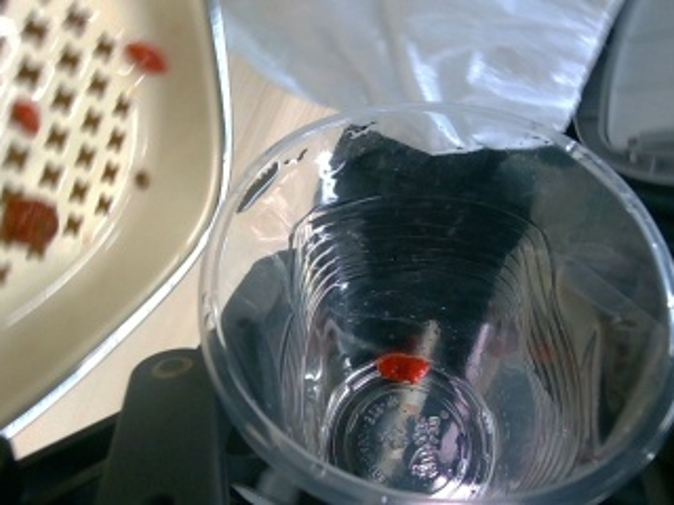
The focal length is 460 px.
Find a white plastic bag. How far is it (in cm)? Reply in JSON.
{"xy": [354, 53], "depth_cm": 17.7}
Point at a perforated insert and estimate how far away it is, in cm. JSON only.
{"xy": [32, 53], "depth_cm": 11.8}
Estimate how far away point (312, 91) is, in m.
0.23
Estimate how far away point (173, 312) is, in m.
0.38
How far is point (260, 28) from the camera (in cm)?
19.2
